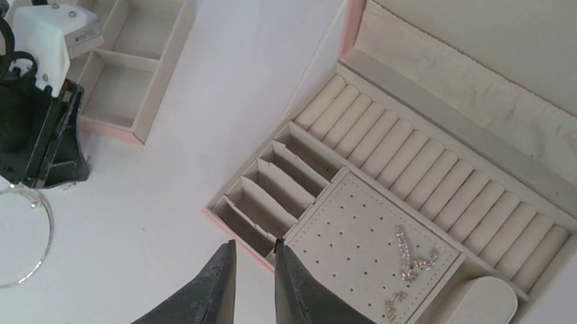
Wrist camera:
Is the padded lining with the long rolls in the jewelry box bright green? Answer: No, the lining with the rolls is a pale beige or cream colour.
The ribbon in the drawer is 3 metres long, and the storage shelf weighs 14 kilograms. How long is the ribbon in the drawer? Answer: 3 metres
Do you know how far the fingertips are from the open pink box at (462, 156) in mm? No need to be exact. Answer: Approx. 239 mm
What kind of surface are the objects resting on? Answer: A plain white surface
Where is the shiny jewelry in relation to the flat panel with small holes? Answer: The shiny jewelry is on the flat panel with small holes.
